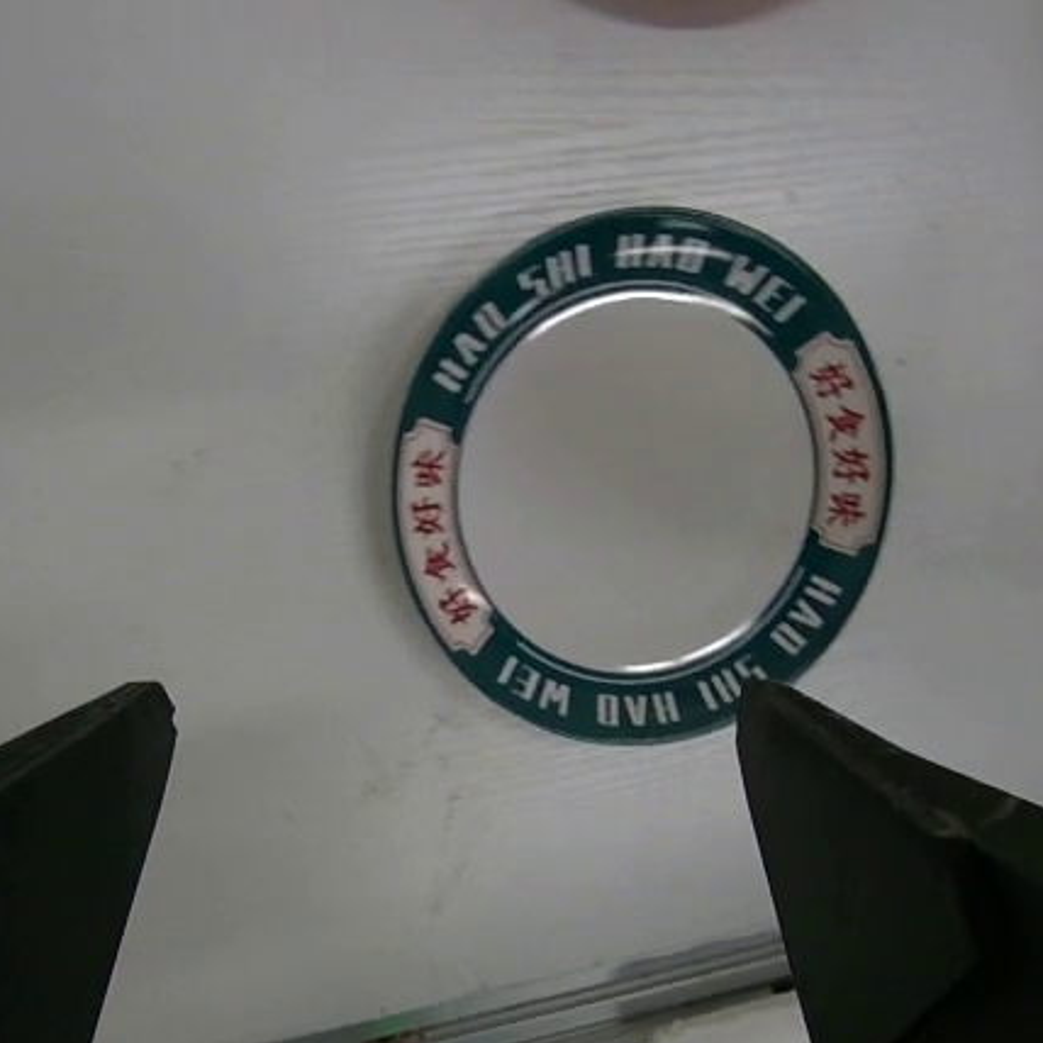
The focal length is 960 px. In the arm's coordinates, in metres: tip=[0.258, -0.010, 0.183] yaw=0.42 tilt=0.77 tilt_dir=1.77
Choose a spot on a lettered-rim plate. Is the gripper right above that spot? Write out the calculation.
Lettered-rim plate: at (632, 249)
Spot straight below the gripper: (359, 575)
Error right in the picture ≈ 0.088 m
Error up in the picture ≈ 0.104 m
Picture right, in the arm's axes = (cos(yaw), sin(yaw)) = (cos(0.42), sin(0.42)) = (0.913, 0.408)
Picture up, in the arm's axes = (-sin(yaw), cos(yaw)) = (-0.408, 0.913)
Move = error right * picture right + error up * picture up = 0.088 * (0.913, 0.408) + 0.104 * (-0.408, 0.913) = (0.038, 0.131) m
New position = tip + move = (0.258, -0.010) + (0.038, 0.131) = (0.296, 0.121) m
Length of the move = sqrt(0.038^2 + 0.131^2) = 0.136 m
Lined up (within 0.02 m)? 0.136 >= 0.02, so no
